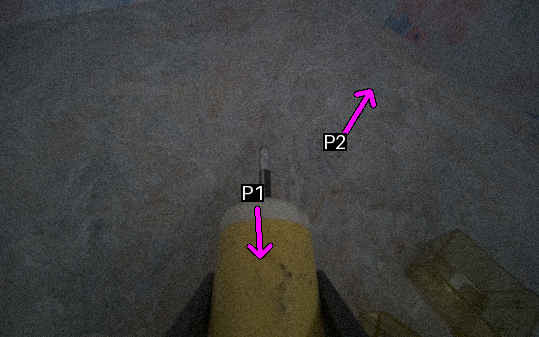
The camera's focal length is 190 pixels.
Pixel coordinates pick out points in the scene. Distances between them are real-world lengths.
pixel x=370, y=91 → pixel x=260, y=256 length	28.2 centimetres
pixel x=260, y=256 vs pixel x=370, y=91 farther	Pixel x=370, y=91
